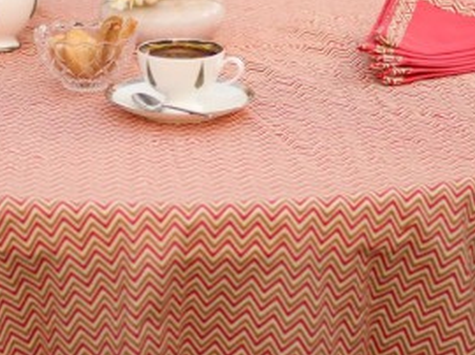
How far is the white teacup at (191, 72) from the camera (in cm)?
258.4
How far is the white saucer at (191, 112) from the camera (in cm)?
260.7
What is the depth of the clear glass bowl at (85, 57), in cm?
272.1
